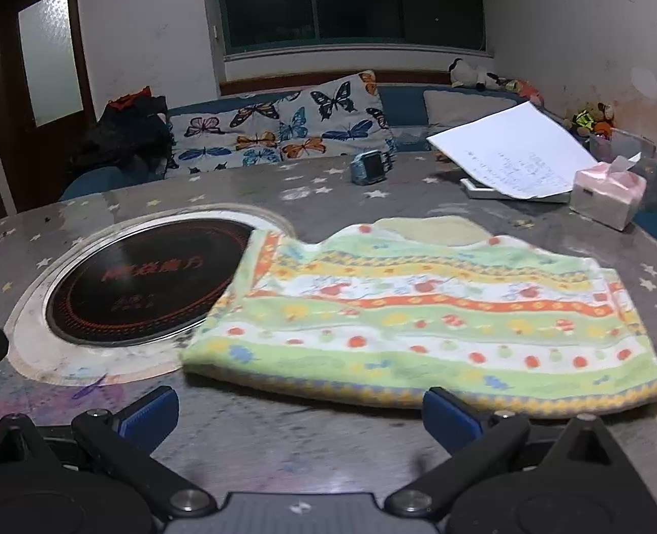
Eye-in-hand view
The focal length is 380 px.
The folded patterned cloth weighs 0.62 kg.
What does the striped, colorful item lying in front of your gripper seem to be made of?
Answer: Soft fabric
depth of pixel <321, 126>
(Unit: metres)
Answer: 1.863
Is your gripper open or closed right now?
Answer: Your gripper is open.
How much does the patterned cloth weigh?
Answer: 0.62 kg
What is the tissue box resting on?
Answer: The gray table
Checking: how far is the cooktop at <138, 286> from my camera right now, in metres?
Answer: 0.316
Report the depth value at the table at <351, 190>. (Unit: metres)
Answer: 0.488
